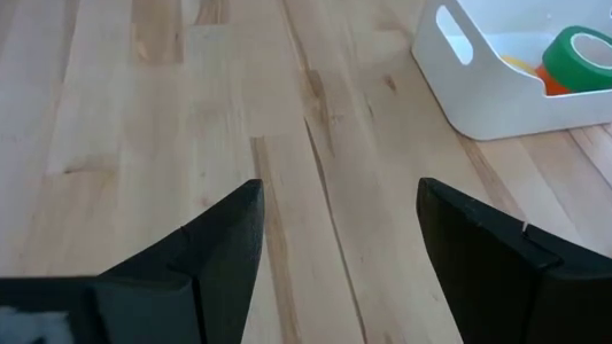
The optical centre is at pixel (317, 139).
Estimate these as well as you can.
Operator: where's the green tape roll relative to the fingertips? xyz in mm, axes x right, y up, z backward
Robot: (213, 83, -195)
